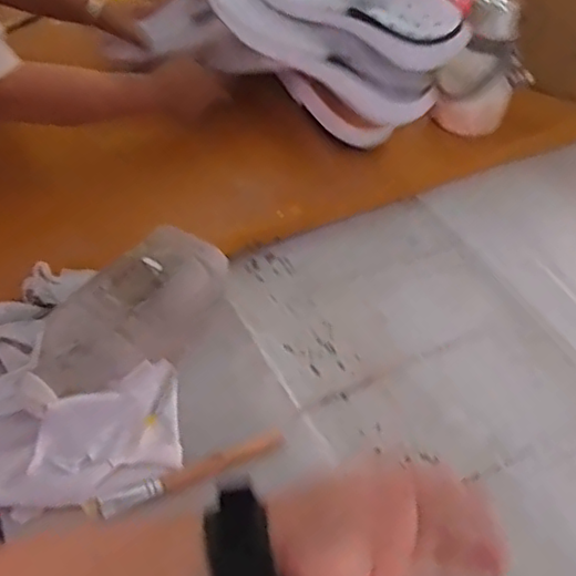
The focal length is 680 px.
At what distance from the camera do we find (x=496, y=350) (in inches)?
27.73

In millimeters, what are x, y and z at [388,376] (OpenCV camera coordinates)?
(100, 87, 688)

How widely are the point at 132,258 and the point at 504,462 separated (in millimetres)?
394

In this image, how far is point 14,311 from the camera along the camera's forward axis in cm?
66.0

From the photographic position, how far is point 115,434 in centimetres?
58.7

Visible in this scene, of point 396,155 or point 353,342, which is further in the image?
point 396,155

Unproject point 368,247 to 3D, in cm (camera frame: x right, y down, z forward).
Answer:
(9.5, -4.9, 80.1)

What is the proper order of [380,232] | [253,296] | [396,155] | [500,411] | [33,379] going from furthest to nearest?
[396,155] → [380,232] → [253,296] → [500,411] → [33,379]

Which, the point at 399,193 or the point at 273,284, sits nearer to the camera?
the point at 273,284

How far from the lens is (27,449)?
581 millimetres

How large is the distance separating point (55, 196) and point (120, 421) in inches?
12.14

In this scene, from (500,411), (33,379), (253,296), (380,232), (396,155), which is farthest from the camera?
(396,155)

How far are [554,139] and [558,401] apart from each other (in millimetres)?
472

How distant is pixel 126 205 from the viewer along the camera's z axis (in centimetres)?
78.5

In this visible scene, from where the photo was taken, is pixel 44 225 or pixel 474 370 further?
pixel 44 225

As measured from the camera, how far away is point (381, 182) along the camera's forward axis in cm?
89.2

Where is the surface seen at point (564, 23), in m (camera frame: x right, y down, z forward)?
(0.375, -0.358, 0.886)

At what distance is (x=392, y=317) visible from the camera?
2.400ft

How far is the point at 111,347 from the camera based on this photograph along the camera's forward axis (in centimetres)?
61.3

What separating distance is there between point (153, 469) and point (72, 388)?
0.330ft

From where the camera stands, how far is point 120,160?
0.80 metres

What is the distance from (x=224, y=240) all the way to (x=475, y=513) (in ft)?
1.47

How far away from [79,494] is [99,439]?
0.05 metres
